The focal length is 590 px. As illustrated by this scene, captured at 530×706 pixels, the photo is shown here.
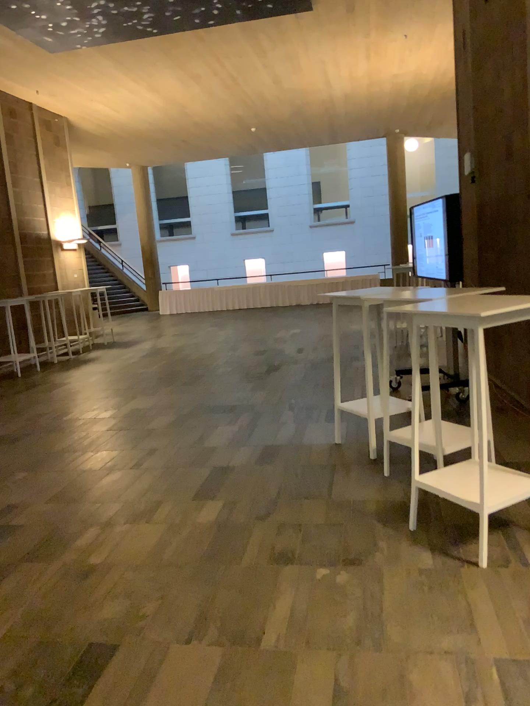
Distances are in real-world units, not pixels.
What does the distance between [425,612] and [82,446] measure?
3384mm

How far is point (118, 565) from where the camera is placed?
296cm

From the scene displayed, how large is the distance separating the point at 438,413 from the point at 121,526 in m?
1.97

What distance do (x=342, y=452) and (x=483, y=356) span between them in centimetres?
170

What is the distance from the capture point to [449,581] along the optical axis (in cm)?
257

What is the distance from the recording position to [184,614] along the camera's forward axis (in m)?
2.49

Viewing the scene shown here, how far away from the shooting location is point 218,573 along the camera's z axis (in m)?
2.81

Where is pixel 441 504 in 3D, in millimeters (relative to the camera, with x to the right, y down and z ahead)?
(1023, 918, 3371)

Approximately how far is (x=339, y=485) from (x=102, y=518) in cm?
148

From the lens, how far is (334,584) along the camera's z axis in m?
2.63

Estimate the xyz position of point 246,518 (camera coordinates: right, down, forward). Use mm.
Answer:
(-105, 1001, 3383)

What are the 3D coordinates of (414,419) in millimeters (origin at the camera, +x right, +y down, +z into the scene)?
(897, 442, 3500)

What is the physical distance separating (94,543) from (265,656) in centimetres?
140

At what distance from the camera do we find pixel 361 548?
2.93 metres

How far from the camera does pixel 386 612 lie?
94.1 inches

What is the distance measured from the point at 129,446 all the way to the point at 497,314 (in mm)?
3279

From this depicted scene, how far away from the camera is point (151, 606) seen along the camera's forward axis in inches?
101

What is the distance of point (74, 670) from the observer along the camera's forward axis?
86.8 inches
